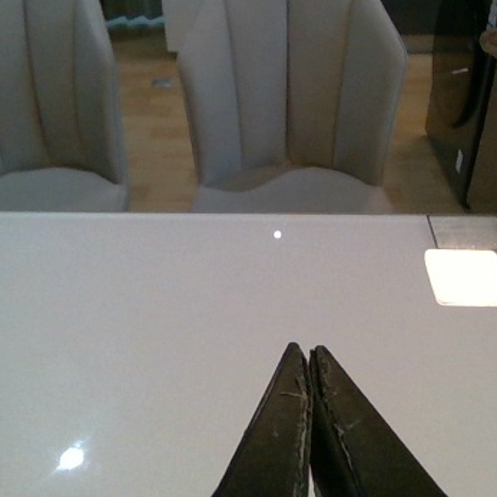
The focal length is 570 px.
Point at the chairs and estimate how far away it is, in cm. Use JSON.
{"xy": [295, 86], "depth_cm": 122.1}
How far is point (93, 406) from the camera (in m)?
0.514
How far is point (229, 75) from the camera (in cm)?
118.8
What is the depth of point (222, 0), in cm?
112.5
